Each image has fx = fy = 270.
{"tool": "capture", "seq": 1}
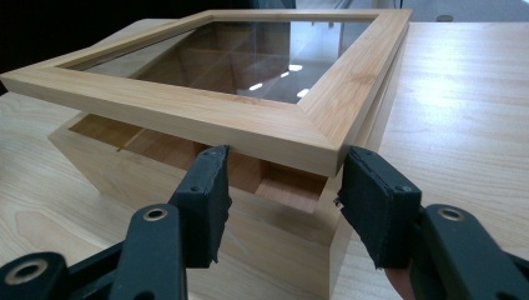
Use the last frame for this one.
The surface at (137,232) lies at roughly 6.0cm from the camera.
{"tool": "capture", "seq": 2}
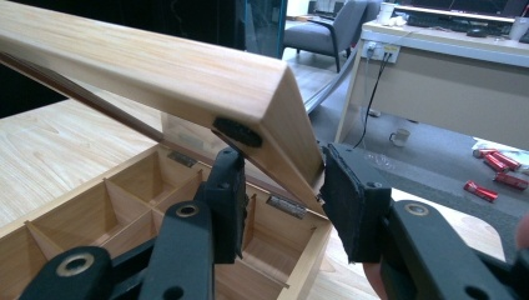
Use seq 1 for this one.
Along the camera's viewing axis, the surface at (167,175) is 16.2cm out.
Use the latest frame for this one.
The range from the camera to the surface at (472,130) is 134.8cm.
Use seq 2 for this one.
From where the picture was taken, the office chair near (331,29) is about 262.7cm away.
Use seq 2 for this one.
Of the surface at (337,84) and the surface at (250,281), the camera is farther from the surface at (337,84).
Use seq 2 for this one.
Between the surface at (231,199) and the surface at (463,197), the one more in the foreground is the surface at (231,199).
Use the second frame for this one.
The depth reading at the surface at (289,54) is 386.4cm.
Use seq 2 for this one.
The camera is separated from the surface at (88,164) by 41.6cm.
